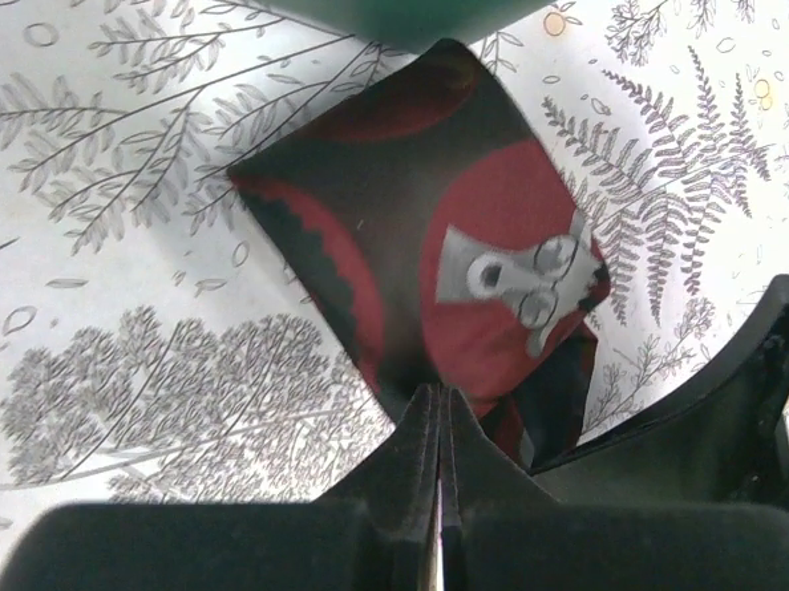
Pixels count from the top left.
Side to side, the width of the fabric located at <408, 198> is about 6.8cm.
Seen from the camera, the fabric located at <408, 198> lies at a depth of 13.6cm.
